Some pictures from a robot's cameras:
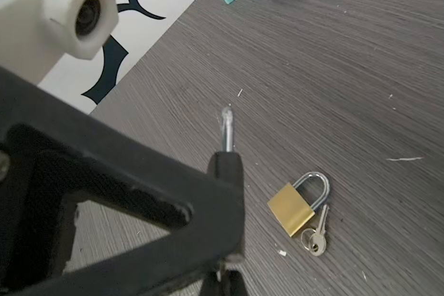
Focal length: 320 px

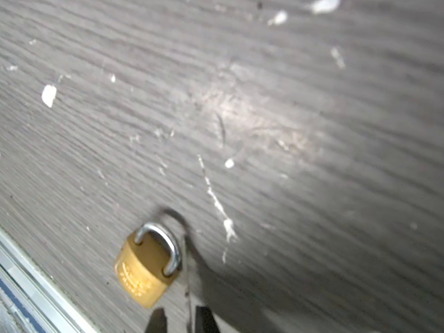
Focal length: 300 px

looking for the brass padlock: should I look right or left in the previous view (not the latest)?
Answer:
right
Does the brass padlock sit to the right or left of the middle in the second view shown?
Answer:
left
